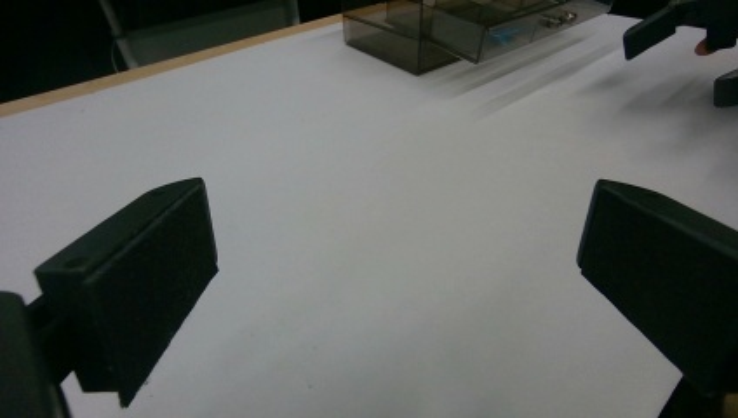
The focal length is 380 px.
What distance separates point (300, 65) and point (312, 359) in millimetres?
350

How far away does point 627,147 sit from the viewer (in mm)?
293

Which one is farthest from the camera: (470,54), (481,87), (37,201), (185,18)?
(185,18)

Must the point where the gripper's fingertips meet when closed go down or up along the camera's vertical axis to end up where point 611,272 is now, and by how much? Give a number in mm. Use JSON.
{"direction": "down", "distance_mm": 19}

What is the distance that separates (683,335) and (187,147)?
328 millimetres

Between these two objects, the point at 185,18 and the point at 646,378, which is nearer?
the point at 646,378

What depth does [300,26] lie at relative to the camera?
539 mm

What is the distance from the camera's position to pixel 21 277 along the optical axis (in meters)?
0.214

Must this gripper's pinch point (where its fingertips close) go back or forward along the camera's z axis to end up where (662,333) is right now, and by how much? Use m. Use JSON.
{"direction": "back", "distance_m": 0.034}

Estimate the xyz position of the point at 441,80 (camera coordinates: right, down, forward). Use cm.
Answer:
(7.4, -13.2, 38.9)

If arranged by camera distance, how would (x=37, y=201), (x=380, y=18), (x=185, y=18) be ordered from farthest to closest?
(x=185, y=18)
(x=380, y=18)
(x=37, y=201)

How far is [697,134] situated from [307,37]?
43.6 centimetres

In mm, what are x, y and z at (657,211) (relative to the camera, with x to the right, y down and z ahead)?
(56, 0, 73)

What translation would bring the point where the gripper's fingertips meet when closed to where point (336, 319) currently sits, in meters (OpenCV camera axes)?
(-0.021, 0.059, 0.080)

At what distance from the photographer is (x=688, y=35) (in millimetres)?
475

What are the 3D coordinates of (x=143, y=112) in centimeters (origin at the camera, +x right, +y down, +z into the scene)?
(-21.5, -9.2, 35.8)

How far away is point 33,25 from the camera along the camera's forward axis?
1269mm

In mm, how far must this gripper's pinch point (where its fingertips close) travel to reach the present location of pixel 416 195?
151

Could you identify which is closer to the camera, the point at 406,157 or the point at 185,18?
the point at 406,157

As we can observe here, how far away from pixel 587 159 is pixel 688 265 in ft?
0.800

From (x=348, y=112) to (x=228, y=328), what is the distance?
0.731 ft

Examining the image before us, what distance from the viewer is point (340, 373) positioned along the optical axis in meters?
0.167

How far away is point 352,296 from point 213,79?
32.6 centimetres

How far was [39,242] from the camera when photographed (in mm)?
235

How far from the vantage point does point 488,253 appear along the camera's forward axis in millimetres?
216

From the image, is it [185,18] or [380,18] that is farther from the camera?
[185,18]

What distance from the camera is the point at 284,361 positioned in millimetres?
172
